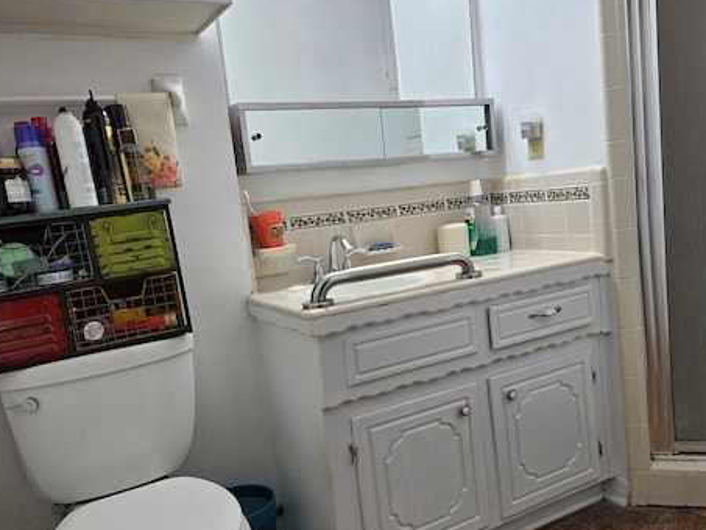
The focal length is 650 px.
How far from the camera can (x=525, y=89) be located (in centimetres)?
218

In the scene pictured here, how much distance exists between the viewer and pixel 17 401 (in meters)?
1.49

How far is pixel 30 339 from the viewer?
4.95ft

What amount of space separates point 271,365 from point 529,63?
129 centimetres

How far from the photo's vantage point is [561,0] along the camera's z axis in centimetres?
198

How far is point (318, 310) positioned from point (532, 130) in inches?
41.9

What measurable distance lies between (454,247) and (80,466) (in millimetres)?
1290

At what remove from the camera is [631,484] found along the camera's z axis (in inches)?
78.0

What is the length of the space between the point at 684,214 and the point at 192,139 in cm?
148

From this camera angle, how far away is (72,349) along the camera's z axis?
154 cm

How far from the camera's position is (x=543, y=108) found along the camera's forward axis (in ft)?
6.95

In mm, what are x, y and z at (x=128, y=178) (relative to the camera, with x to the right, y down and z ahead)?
(-545, -210, 1644)

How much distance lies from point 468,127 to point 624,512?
54.1 inches

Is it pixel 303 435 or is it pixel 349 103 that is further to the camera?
pixel 349 103

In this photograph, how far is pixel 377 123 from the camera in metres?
2.15

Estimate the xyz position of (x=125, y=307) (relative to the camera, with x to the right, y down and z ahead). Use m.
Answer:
(-0.54, 0.10, 1.61)

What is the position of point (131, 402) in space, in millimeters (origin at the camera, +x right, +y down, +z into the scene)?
(-521, 327, 1572)

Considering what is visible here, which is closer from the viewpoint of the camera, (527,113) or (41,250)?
(41,250)

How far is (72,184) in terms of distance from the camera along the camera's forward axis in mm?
1555

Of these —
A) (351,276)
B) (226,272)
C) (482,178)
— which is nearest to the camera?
(351,276)

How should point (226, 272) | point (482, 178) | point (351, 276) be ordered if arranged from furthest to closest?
point (482, 178), point (226, 272), point (351, 276)

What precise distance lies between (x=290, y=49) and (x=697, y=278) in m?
1.46
